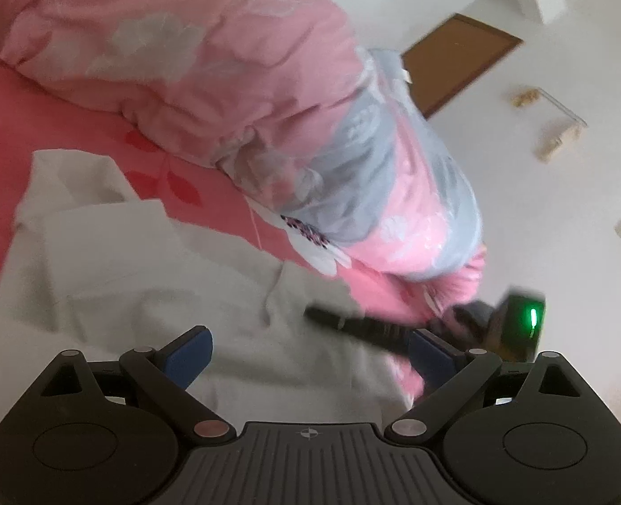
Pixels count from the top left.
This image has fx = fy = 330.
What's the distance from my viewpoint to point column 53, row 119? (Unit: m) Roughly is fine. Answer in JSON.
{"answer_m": 0.23}

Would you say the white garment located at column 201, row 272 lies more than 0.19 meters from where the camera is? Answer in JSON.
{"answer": true}

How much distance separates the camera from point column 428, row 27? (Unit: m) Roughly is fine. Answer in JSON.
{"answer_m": 2.28}

